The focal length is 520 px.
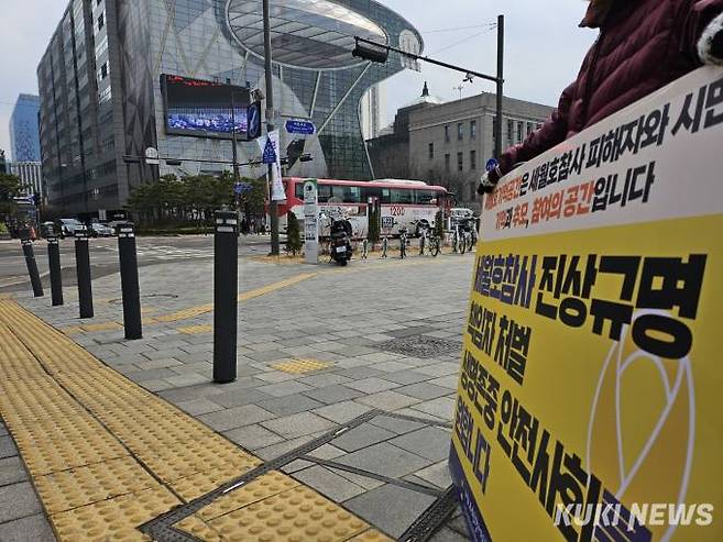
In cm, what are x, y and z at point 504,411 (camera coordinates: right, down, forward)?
(47, 46, 168)

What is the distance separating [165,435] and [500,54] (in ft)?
48.3

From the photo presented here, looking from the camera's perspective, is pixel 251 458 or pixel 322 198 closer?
pixel 251 458

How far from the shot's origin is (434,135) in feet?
247

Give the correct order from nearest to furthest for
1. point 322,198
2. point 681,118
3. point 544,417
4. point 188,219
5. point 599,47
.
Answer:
1. point 681,118
2. point 544,417
3. point 599,47
4. point 322,198
5. point 188,219

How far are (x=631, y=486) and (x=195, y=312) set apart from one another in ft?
24.8

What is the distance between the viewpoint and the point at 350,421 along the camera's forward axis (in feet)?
10.9

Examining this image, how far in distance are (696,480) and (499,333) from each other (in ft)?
3.38

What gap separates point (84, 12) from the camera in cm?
7648

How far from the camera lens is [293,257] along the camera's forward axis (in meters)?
17.9

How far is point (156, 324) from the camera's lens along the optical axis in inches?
272

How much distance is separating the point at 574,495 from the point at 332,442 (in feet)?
6.50

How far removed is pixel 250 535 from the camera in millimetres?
2083

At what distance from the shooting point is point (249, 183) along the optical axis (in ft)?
174

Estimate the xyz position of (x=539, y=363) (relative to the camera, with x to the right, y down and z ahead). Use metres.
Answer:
(0.51, 0.27, 1.48)

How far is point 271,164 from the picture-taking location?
16.8 m

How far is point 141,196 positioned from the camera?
53493 millimetres

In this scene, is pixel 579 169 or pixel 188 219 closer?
pixel 579 169

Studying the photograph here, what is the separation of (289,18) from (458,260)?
6387 centimetres

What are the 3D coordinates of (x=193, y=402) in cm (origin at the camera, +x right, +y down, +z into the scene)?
(-123, 96, 376)

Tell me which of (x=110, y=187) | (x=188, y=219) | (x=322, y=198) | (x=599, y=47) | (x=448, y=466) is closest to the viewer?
(x=599, y=47)

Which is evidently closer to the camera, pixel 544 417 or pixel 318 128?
pixel 544 417

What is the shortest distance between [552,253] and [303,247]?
58.6 feet
